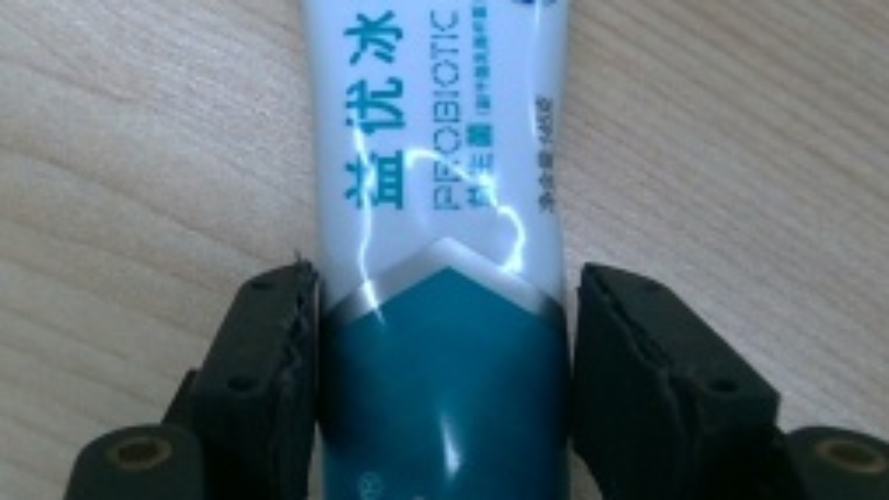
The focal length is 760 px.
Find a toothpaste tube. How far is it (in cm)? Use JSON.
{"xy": [435, 208], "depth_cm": 10.0}
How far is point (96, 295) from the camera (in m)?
0.121
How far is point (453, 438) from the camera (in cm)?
8.8
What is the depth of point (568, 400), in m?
0.090
